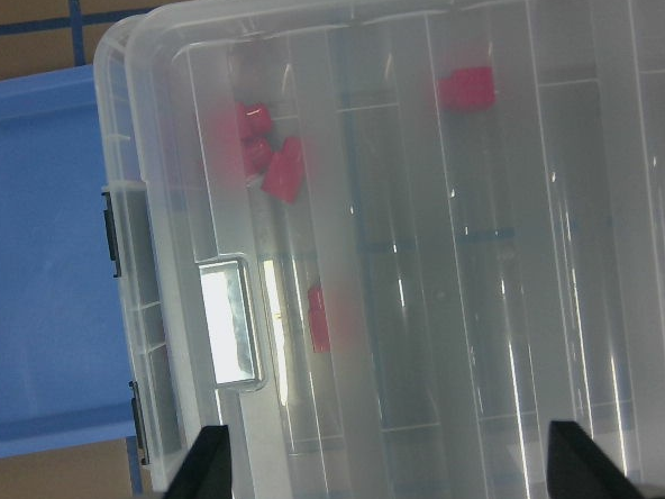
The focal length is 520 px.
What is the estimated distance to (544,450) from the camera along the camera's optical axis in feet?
1.086

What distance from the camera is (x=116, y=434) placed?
48.1 centimetres

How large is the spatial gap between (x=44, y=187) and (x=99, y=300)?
0.379 feet

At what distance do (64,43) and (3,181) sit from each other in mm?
138

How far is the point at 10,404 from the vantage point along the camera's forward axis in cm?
49.7

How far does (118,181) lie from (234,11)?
11.0 centimetres

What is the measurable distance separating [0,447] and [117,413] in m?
0.109

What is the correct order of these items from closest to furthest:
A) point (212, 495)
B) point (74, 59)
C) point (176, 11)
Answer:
point (212, 495) < point (176, 11) < point (74, 59)

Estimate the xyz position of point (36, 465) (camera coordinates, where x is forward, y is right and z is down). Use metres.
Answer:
(0.499, -0.279, 0.204)

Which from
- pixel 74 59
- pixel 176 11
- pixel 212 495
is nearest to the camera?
pixel 212 495

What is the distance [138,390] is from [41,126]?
1.053ft

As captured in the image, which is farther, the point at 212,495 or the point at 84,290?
the point at 84,290

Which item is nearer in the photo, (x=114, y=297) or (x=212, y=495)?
(x=212, y=495)

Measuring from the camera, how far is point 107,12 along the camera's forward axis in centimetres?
47.3

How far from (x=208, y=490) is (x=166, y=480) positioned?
0.190 m

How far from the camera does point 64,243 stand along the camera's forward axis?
48.7 cm

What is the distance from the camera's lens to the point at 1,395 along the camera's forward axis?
497 mm

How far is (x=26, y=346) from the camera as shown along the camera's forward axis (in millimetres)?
493

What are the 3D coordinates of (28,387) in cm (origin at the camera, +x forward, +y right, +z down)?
(49.6, -28.5, 12.9)

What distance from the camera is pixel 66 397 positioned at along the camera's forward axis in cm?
49.5

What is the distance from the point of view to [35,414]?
0.497m

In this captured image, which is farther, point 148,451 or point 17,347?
point 17,347

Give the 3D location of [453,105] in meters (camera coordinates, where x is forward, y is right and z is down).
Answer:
(0.342, 0.080, -0.096)
